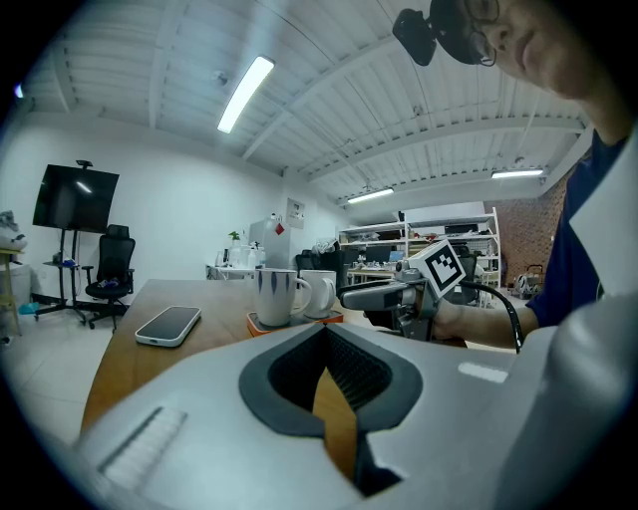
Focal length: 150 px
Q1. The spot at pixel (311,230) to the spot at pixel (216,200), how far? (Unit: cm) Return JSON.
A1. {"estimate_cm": 209.5}

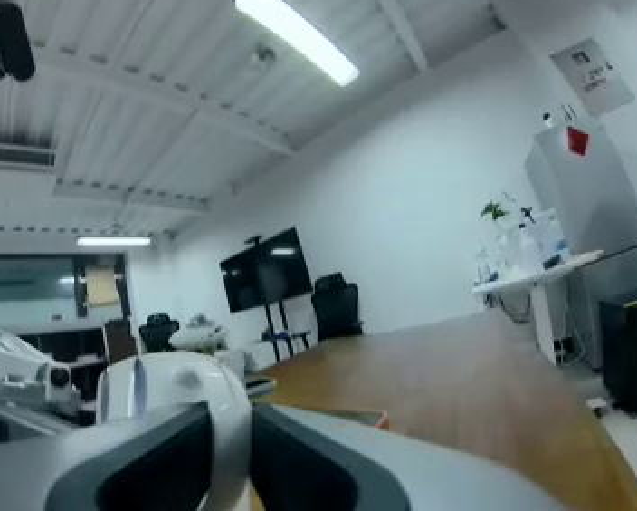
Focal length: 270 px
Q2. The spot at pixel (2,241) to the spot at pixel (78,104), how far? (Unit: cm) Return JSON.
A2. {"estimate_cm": 307.1}

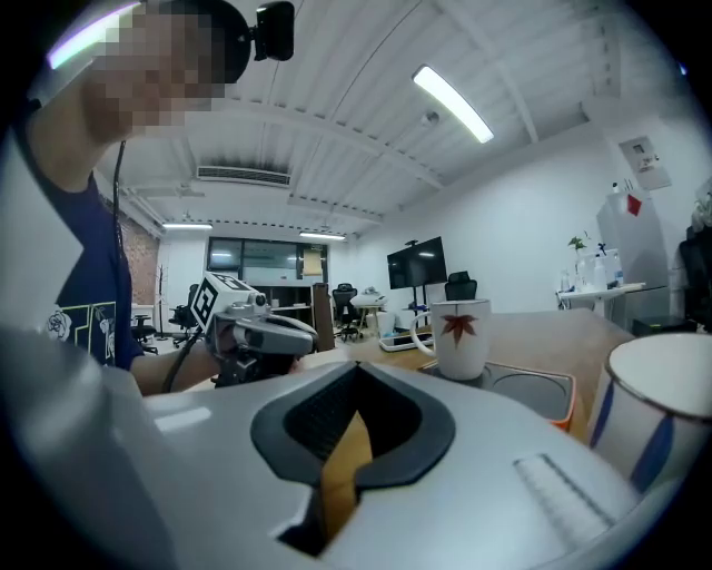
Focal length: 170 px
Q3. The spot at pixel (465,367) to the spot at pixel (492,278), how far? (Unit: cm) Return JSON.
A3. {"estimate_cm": 255.9}

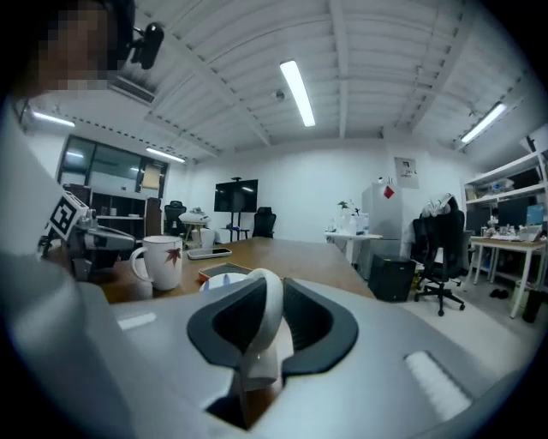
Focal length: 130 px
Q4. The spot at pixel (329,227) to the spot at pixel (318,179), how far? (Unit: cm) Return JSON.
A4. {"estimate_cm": 119.1}

